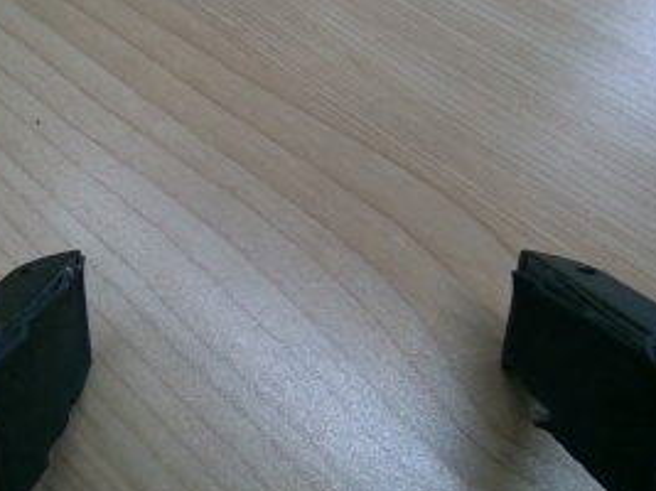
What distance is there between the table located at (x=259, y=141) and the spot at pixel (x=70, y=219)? 4.8 cm
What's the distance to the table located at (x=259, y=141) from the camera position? 12.8 cm
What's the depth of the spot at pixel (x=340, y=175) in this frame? 12.5 cm
